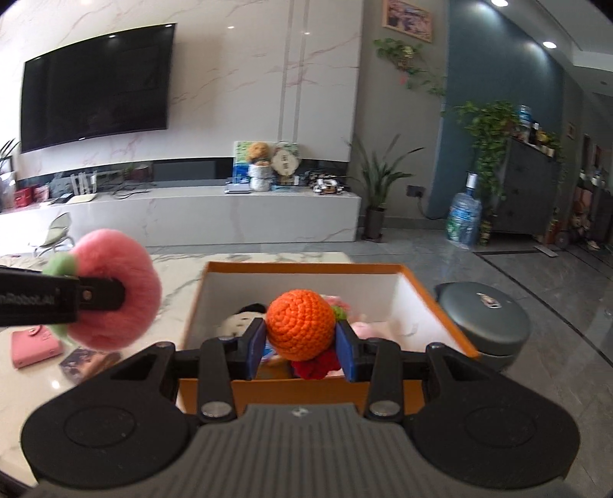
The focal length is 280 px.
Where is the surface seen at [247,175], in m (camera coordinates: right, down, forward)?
(-0.343, -0.528, 1.766)

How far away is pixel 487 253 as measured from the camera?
196.2 cm

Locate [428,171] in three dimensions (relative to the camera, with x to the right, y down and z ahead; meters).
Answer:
(1.028, -0.703, 2.102)

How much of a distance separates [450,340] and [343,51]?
1.943m

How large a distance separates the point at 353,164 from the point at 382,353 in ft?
6.553

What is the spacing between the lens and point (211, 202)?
5.165ft

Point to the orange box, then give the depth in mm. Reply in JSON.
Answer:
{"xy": [429, 306], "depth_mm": 345}

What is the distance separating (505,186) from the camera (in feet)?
6.340

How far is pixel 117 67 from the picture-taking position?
46.08 inches

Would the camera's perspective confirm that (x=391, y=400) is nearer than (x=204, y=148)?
Yes

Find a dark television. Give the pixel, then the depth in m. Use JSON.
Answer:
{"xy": [96, 84], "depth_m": 1.174}

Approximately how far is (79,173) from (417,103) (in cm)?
247.0

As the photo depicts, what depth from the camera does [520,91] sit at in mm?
1891

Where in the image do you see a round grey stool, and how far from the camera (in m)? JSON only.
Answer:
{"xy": [483, 318], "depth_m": 0.505}

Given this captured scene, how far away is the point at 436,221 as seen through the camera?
7.545 feet

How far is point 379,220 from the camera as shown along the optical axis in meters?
1.895

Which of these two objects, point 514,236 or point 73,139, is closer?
point 73,139

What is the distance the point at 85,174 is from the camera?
4.760 ft

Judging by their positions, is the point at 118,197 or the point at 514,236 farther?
the point at 514,236

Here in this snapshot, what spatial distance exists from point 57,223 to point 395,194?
7.685ft

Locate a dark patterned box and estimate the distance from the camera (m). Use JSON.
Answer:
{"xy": [90, 362], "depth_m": 0.292}

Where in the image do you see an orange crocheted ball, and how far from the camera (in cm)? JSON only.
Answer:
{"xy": [300, 324], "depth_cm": 13.2}
